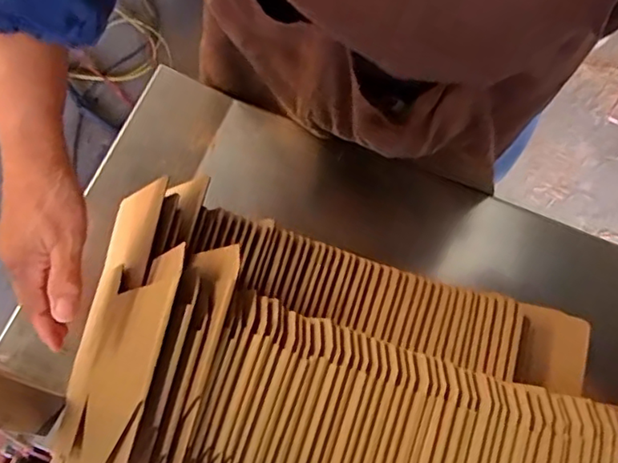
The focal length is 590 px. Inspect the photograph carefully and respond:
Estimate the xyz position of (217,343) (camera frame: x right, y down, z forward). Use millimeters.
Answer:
(-64, 78, 402)

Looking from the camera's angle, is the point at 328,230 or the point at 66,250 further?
the point at 328,230

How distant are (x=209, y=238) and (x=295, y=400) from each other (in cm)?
17.0

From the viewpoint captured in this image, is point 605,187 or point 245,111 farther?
point 605,187

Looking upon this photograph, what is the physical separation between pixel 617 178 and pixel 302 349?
1.324m

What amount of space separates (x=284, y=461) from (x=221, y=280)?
0.439 ft

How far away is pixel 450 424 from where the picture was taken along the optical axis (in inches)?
16.36

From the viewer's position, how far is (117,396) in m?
0.403

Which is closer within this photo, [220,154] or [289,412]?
[289,412]

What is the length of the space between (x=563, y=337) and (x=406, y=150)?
0.231 metres

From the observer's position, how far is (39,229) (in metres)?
0.410

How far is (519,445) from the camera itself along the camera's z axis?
41.8 centimetres

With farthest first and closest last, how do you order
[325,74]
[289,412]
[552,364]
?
1. [552,364]
2. [325,74]
3. [289,412]

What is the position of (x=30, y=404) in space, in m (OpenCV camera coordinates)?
(-0.244, 0.153, 0.502)

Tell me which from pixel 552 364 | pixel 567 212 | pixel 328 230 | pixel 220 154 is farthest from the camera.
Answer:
pixel 567 212

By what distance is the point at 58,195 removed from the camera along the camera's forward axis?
416 mm

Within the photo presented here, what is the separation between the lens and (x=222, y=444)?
38.1cm

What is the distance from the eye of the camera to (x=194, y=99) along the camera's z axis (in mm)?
648

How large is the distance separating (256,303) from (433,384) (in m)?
0.143

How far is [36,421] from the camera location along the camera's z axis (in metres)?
0.508

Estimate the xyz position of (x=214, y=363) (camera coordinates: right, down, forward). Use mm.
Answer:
(-65, 91, 398)

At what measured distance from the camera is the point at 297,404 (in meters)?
0.399

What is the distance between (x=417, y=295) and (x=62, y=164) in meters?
0.296
